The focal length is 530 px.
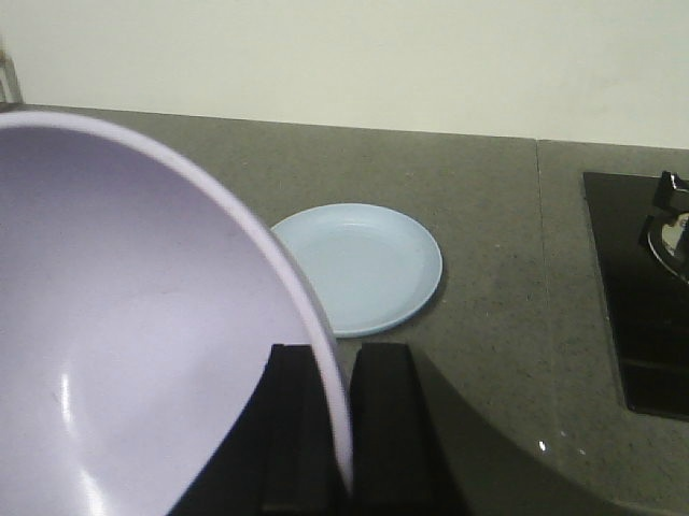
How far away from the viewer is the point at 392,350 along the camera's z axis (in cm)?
11.4

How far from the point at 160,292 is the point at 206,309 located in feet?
0.053

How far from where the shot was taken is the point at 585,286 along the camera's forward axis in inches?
23.56

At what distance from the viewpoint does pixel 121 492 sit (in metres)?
0.160

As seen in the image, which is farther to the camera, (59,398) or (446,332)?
(446,332)

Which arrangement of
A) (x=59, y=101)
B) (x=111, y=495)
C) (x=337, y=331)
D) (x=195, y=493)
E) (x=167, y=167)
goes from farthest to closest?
(x=59, y=101) > (x=337, y=331) > (x=111, y=495) > (x=167, y=167) > (x=195, y=493)

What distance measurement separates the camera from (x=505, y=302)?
1.910 feet

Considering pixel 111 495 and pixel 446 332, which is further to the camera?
pixel 446 332

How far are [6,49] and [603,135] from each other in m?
1.095

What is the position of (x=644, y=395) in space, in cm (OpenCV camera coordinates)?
(26.5, 13.6, 47.5)

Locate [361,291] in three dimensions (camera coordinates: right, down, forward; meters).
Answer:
(0.018, 0.057, 0.597)

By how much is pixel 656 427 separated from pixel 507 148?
1.670 feet

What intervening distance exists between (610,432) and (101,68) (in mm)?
1003

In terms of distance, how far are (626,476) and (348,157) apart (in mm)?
583

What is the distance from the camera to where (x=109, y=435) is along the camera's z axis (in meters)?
0.165

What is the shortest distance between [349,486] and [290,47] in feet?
2.939

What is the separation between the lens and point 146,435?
0.534ft

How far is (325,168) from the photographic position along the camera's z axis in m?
0.832

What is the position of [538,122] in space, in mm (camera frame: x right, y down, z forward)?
(313, -194, 865)

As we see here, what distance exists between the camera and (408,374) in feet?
0.337

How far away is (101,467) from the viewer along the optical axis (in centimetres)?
16.3

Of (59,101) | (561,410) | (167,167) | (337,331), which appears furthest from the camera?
(59,101)

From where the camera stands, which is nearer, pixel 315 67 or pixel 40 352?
pixel 40 352
